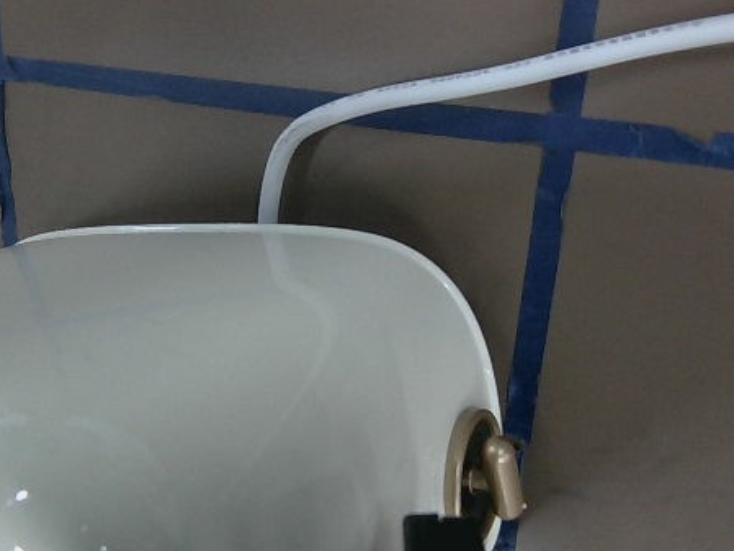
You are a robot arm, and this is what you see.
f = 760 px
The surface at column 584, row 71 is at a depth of 216 mm.
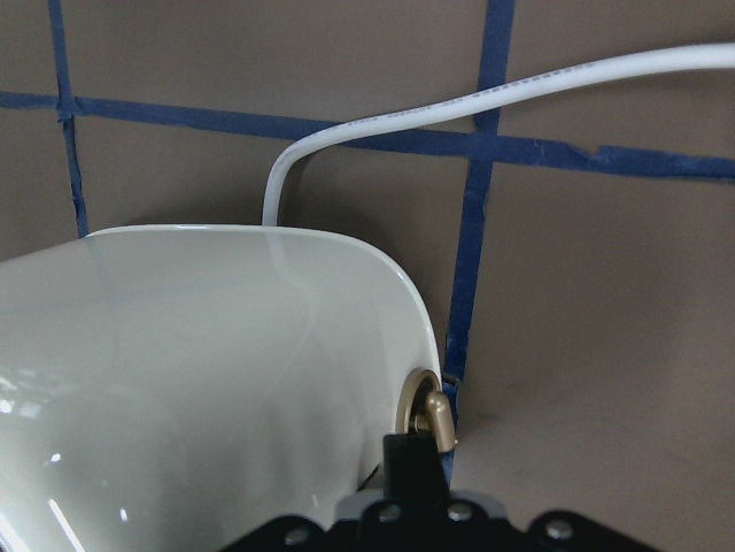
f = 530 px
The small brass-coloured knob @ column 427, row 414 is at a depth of 199 mm.
